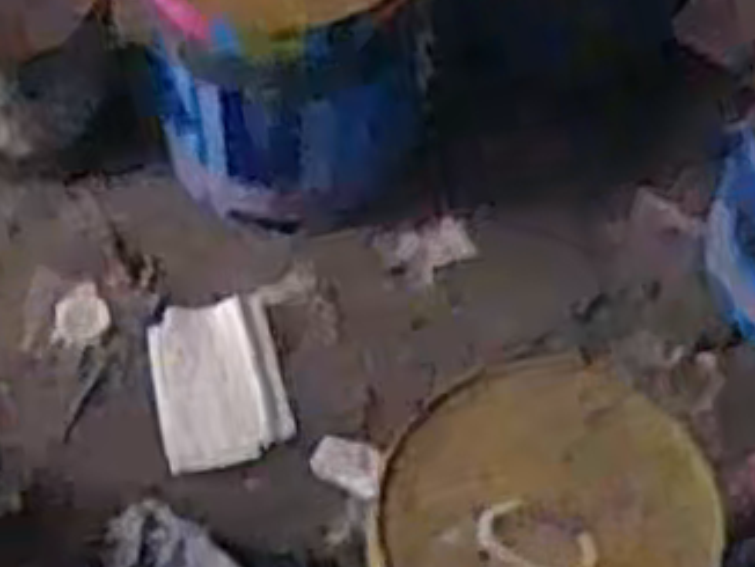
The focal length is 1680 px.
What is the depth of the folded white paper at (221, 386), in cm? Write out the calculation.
Edges: (200, 306), (237, 469)
Real size ≈ 16.3 cm
Size in the image = √((237 - 200)² + (469 - 306)²) = 167 px
Depth = focal length · real size / size in the image = 1680 · 16.3 / 167 = 164.0 cm
